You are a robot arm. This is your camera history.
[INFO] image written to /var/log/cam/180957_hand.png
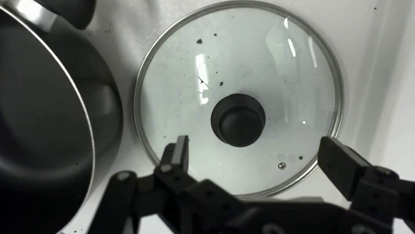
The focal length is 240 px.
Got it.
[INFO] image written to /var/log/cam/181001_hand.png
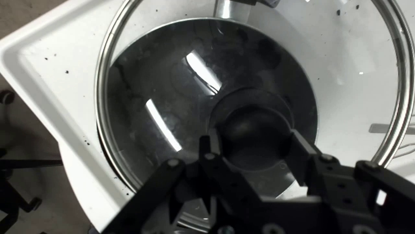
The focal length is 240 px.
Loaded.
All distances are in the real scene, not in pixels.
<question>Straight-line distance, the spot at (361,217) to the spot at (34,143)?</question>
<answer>167 centimetres</answer>
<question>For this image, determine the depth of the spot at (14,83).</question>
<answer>36 centimetres</answer>
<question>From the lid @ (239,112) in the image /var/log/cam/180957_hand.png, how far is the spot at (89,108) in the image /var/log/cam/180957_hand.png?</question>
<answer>14 centimetres</answer>
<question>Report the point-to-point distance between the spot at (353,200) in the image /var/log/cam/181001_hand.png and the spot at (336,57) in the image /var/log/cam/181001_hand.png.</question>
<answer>30 centimetres</answer>
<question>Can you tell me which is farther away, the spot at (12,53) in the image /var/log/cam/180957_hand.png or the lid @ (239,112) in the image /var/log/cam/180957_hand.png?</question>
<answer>the spot at (12,53) in the image /var/log/cam/180957_hand.png</answer>
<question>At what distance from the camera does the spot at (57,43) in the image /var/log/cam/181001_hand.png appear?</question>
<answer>36 centimetres</answer>
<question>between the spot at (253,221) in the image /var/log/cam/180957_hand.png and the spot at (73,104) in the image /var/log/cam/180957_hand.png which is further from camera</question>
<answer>the spot at (73,104) in the image /var/log/cam/180957_hand.png</answer>
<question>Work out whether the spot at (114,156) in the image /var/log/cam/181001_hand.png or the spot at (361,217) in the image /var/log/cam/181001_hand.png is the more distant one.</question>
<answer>the spot at (114,156) in the image /var/log/cam/181001_hand.png</answer>
